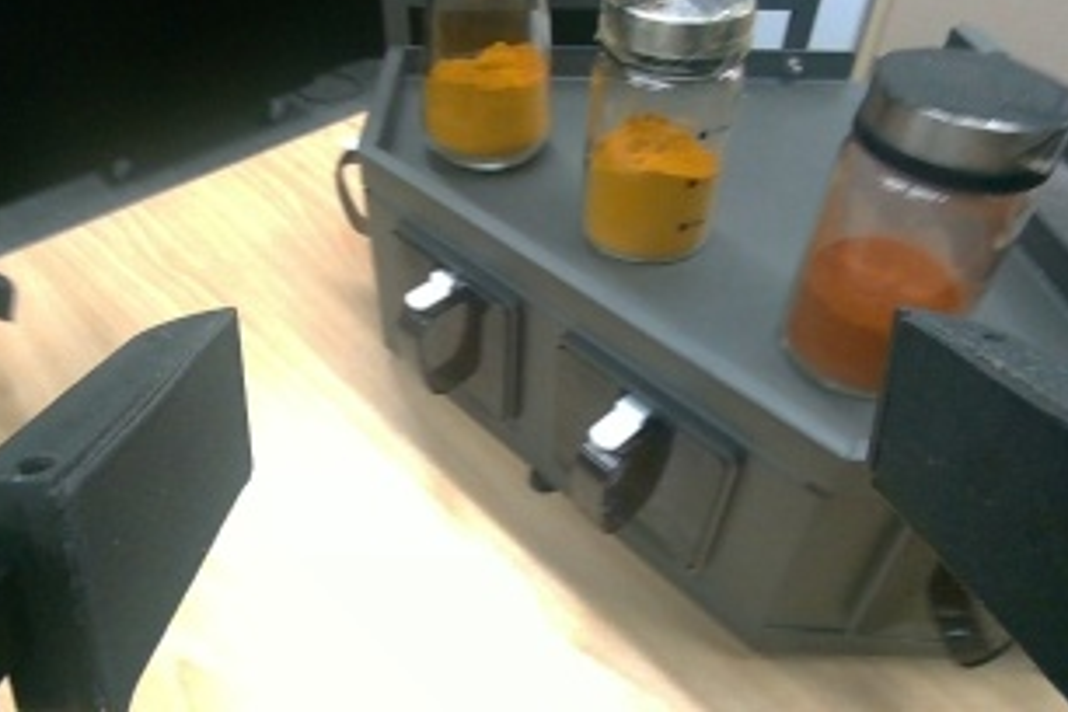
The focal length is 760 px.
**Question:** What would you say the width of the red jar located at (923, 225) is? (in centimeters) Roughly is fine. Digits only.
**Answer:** 5

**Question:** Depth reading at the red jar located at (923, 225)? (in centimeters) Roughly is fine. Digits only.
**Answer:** 22

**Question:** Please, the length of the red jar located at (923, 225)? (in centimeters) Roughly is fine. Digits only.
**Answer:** 12

